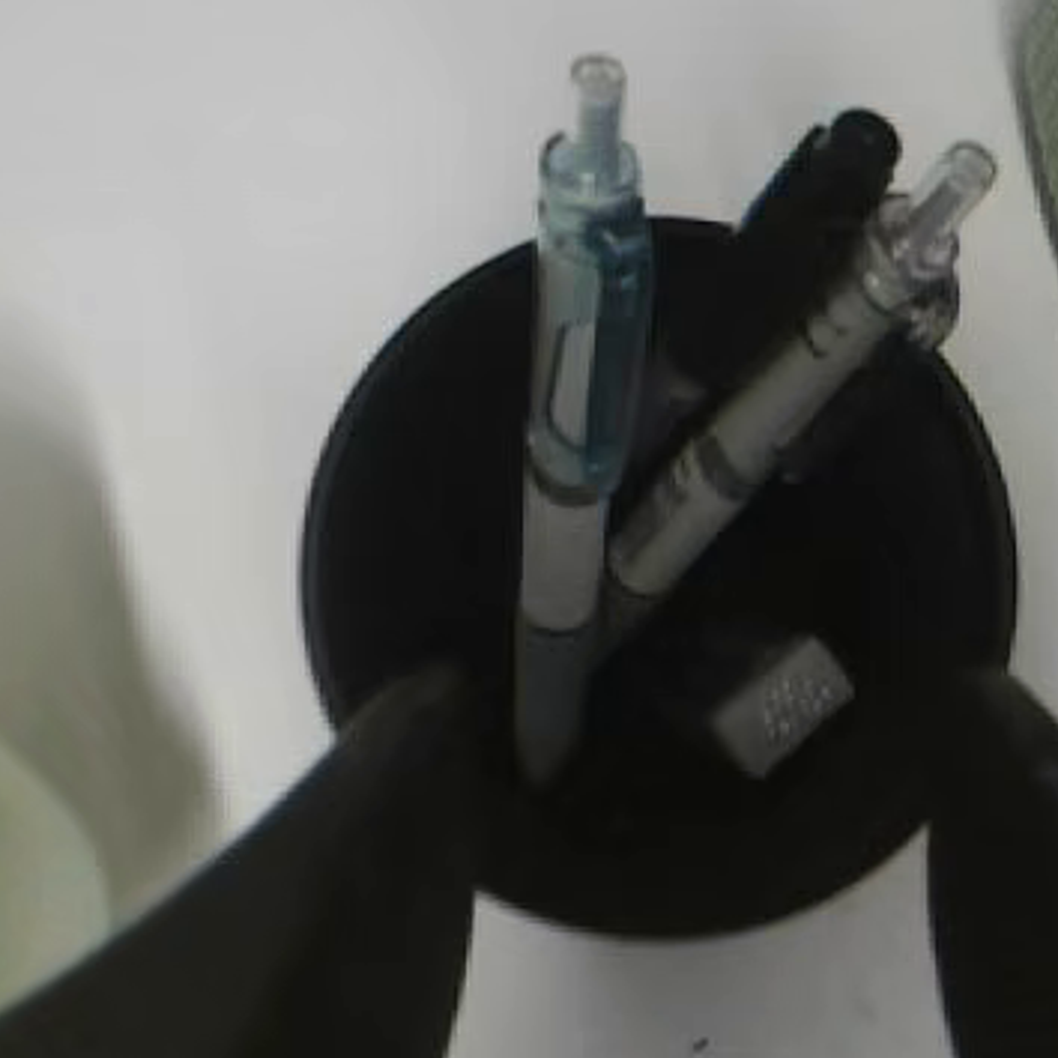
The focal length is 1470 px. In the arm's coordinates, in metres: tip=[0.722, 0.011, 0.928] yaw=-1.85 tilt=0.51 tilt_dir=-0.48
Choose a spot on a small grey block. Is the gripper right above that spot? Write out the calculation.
Small grey block: pixel (778, 703)
Spot straight below the gripper: (626, 717)
Gap right in the image ≈ 0.018 m
Gap up in the image ≈ 0.003 m
Image right, in the arm's axes = (cos(yaw), sin(yaw)) = (cos(-1.85), sin(-1.85)) = (-0.276, -0.961)
Image up, in the arm's axes = (-sin(yaw), cos(yaw)) = (0.961, -0.276)
Move = gap right · image right + gap up · image up = 0.018 · (-0.276, -0.961) + 0.003 · (0.961, -0.276) = (-0.002, -0.018) m
New position = tip + move = (0.722, 0.011) + (-0.002, -0.018) = (0.720, -0.007) m
Distance to move = √((-0.002)² + (-0.018)²) = 0.018 m
Lined up (within 0.02 m)? 0.018 < 0.02, so yes
